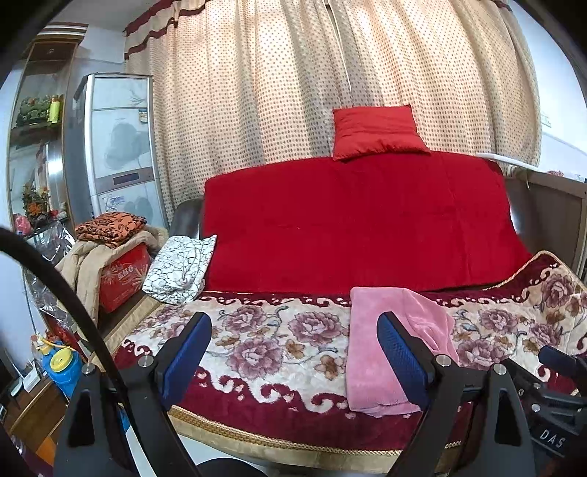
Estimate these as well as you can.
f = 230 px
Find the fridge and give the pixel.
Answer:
(x=117, y=139)
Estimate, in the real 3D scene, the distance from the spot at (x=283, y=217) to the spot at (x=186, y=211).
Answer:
approx 67.3 cm
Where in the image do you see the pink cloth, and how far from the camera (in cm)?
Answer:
(x=367, y=353), 35.3 cm
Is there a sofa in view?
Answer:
yes
